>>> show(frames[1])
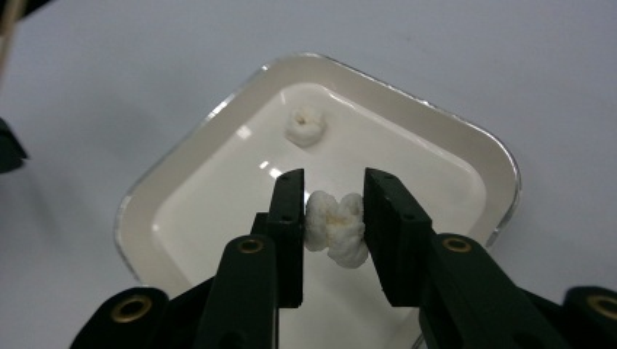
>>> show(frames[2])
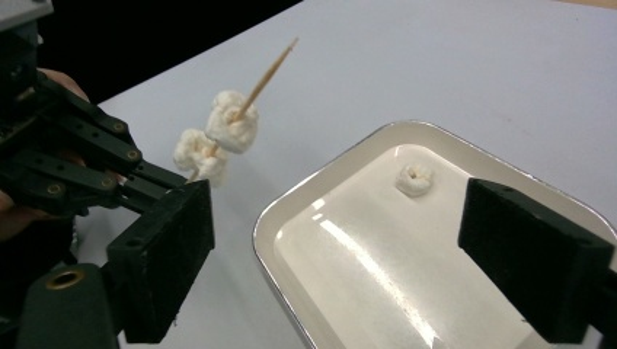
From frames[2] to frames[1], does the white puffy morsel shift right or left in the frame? Left.
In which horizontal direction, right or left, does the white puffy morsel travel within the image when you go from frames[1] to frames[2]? Right.
